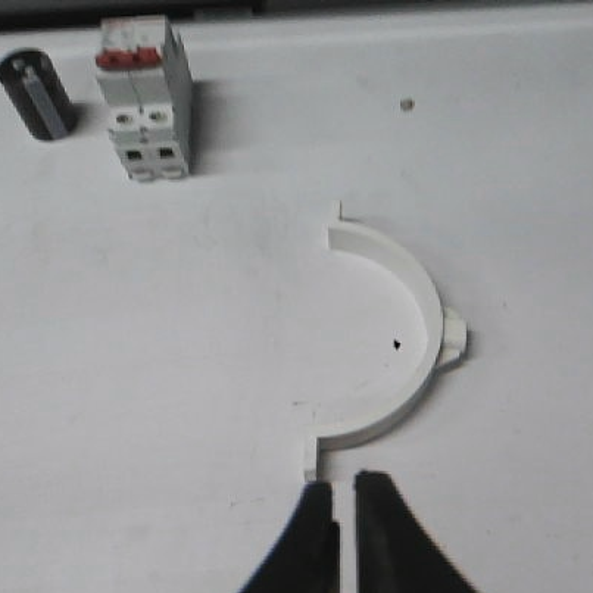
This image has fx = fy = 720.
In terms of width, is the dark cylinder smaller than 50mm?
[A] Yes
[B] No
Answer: A
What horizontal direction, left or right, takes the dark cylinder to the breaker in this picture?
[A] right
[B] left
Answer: A
